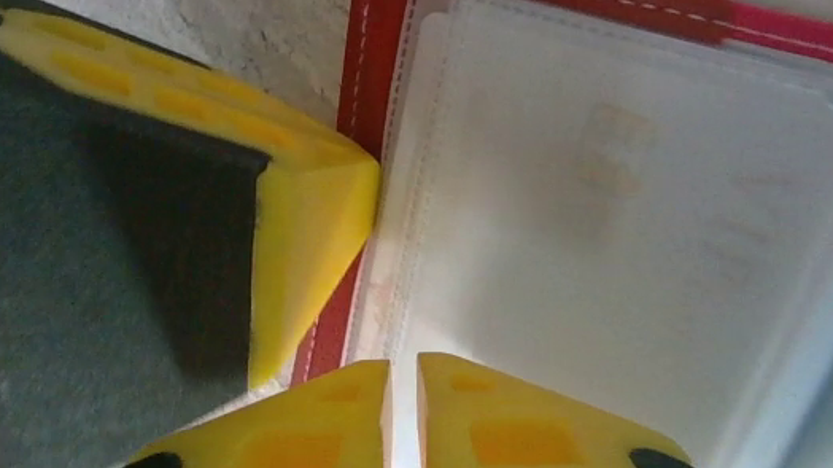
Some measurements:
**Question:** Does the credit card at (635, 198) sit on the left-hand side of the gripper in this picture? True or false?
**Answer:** False.

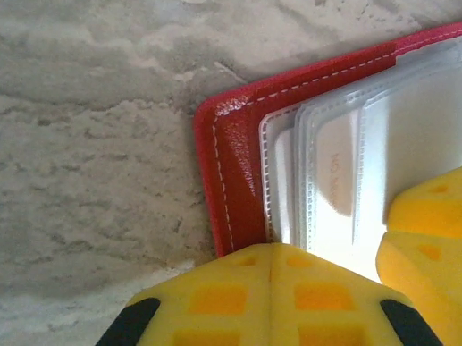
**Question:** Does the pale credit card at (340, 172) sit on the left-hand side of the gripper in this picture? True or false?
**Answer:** False.

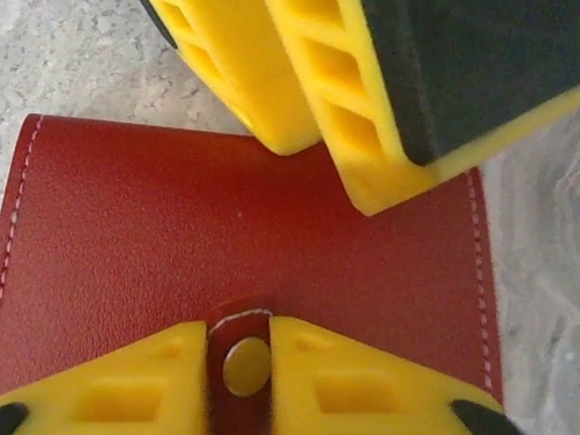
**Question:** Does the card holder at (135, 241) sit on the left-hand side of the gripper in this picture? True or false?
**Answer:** True.

